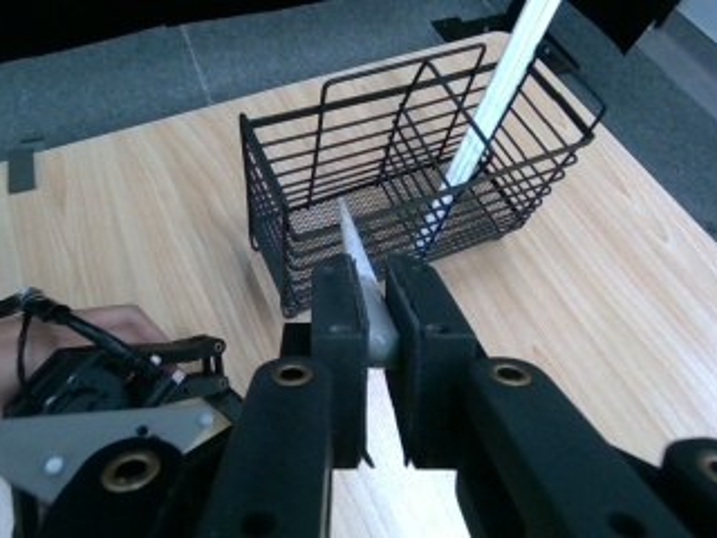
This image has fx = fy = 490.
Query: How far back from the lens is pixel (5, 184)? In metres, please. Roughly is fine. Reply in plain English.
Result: The range from the camera to pixel (5, 184) is 0.4 meters.
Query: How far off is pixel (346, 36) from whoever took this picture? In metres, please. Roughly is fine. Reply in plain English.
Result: The distance between the lens and pixel (346, 36) is 1.5 meters.
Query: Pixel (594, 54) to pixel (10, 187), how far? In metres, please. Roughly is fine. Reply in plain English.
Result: Going straight from pixel (594, 54) to pixel (10, 187) covers 1.7 meters.
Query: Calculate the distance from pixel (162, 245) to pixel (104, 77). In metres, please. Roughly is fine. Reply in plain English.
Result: Measured in 3D, the distance from pixel (162, 245) to pixel (104, 77) is 1.2 meters.
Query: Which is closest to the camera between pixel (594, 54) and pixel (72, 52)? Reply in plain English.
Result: Of pixel (72, 52) and pixel (594, 54), the one nearer the lens is pixel (72, 52).
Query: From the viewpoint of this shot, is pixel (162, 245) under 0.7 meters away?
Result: yep
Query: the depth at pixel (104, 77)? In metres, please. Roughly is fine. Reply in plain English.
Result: The depth at pixel (104, 77) is 1.3 meters.
